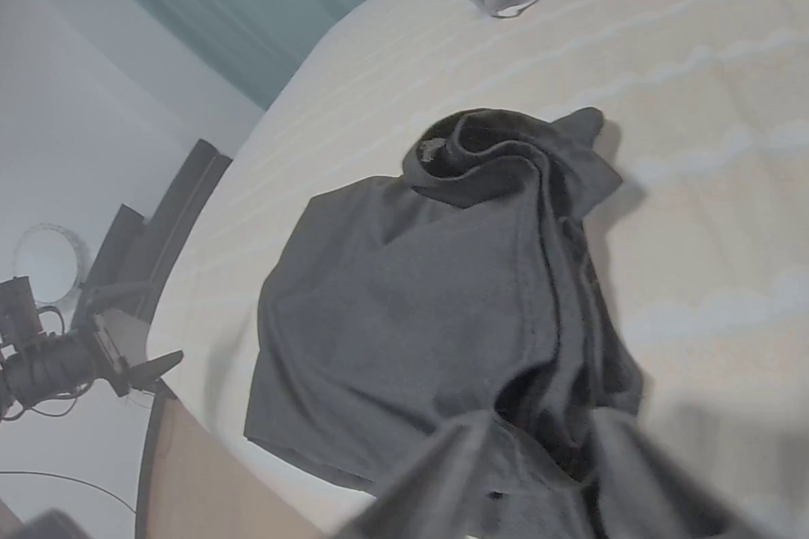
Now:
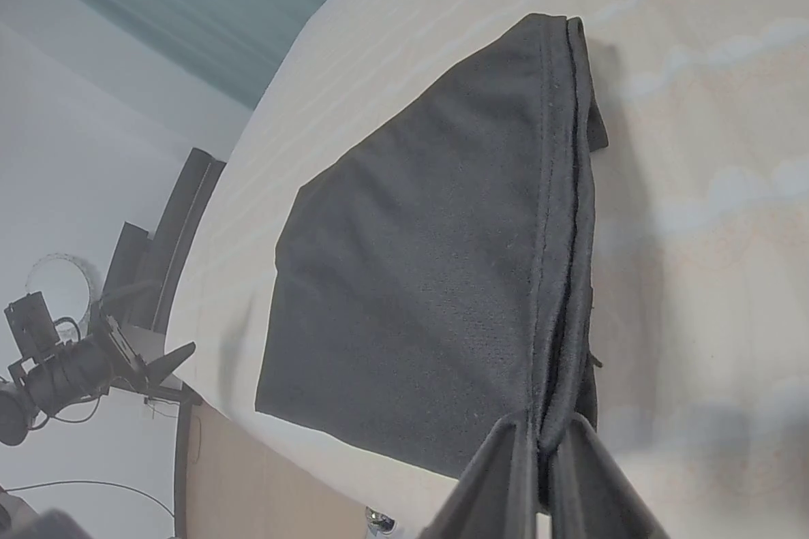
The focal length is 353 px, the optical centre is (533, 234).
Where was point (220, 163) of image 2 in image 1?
[225, 158]
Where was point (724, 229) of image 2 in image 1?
[782, 327]
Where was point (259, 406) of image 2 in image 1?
[247, 432]
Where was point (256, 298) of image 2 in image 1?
[252, 315]
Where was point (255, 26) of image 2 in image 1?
[277, 27]
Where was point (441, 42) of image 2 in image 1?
[477, 76]
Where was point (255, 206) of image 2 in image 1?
[258, 215]
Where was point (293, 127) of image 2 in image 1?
[307, 139]
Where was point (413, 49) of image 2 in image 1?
[445, 79]
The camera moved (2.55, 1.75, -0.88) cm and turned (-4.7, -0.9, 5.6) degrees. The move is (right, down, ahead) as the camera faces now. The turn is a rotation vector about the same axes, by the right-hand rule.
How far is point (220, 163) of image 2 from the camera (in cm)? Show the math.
In image 1: (225, 158)
Lens distortion: too large to triangulate
Depth: about 186.1 cm
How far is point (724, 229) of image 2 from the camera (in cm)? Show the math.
In image 1: (782, 327)
Lens distortion: too large to triangulate
Depth: about 12.0 cm
